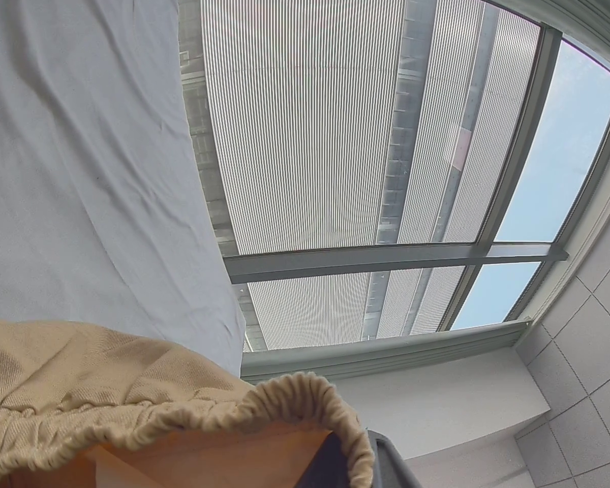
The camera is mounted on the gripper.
Prompt: Does point <223, 298> appear closer to the camera than point <548, 366> in this picture? Return a boolean.
Response: True

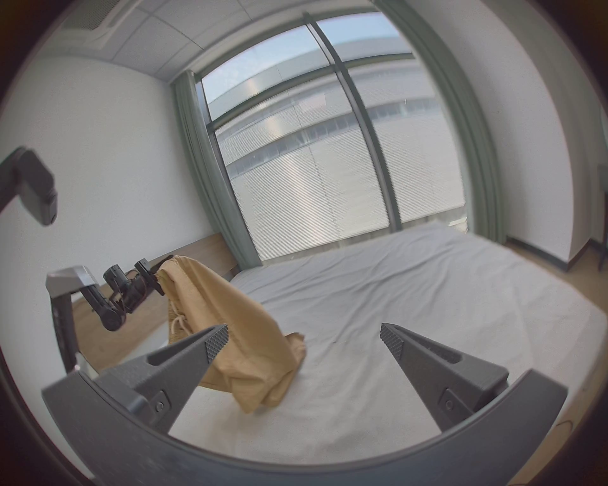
Prompt: Does point <317, 201> appear closer to the camera than point <264, 259> in this picture? Return a boolean.
Response: True

